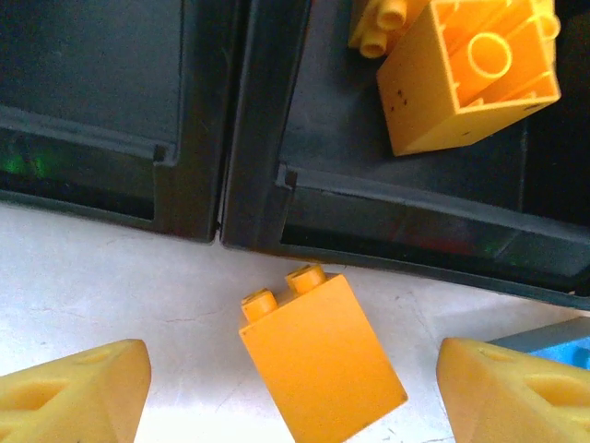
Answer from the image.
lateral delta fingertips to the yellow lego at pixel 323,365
8mm right.
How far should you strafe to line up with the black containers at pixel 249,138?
9mm left.
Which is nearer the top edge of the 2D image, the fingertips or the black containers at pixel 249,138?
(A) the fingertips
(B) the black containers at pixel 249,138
B
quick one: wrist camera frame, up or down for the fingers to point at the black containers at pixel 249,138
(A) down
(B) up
B
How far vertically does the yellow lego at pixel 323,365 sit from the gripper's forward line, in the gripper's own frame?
2mm down.
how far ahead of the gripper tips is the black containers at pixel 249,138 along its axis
5mm.
